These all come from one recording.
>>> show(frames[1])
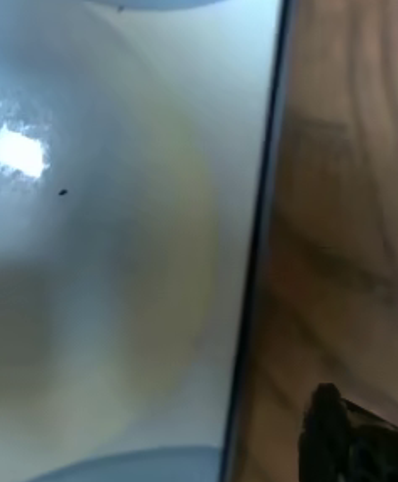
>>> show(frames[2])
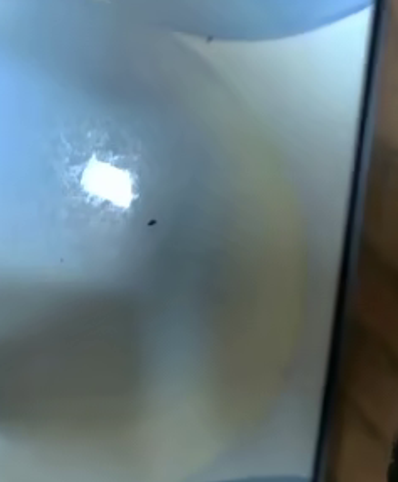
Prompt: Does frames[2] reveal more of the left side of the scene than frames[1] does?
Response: yes

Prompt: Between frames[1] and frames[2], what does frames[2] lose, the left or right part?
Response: right

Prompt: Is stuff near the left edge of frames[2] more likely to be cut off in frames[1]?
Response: yes

